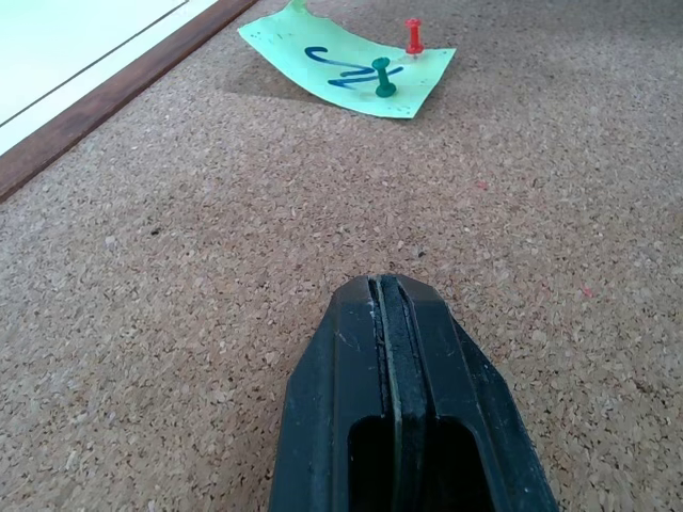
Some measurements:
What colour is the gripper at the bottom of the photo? Black
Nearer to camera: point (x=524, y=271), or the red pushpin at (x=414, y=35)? Point (x=524, y=271)
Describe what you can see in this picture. A dark gripper points across a speckled cork surface towards a curled green paper note with blue writing and two pushpins, one red and one green, with a brown wooden edge at the upper left.
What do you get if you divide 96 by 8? Dividing 96 by 8 gives 12.
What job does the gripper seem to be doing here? It seems to be working on putting pins into, or taking them out of, a paper note on a cork board.
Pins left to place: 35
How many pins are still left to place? There are 35 pins left to place.
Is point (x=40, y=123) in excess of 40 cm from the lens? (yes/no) No
